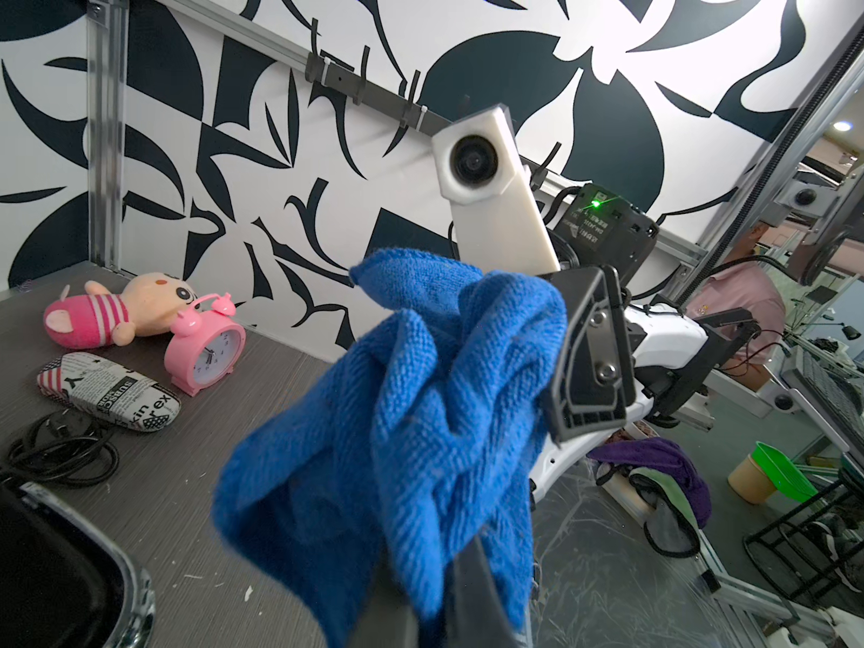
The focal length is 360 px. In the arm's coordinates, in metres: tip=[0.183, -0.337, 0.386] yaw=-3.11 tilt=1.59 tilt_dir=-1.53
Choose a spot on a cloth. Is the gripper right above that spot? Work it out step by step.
Cloth: pixel (400, 427)
Going straight down, the gripper lands at: (423, 516)
Gap right in the picture ≈ -0.017 m
Gap up in the picture ≈ -0.010 m, ignoring height (the point only appears above the landing spot because of the viewpoint)
Picture right, in the arm's axes = (cos(yaw), sin(yaw)) = (cos(-3.11), sin(-3.11)) = (-1.000, -0.032)
Picture up, in the arm's axes = (-sin(yaw), cos(yaw)) = (0.032, -1.000)
Move = gap right · picture right + gap up · picture up = -0.017 · (-1.000, -0.032) + (-0.010) · (0.032, -1.000) = (0.017, 0.011) m
Target = tip + move = (0.183, -0.337) + (0.017, 0.011) = (0.200, -0.326) m
Length of the move = √(0.017² + 0.011²) = 0.02025 m
Lined up (within 0.02 m)? 0.02025 ≥ 0.02, so no
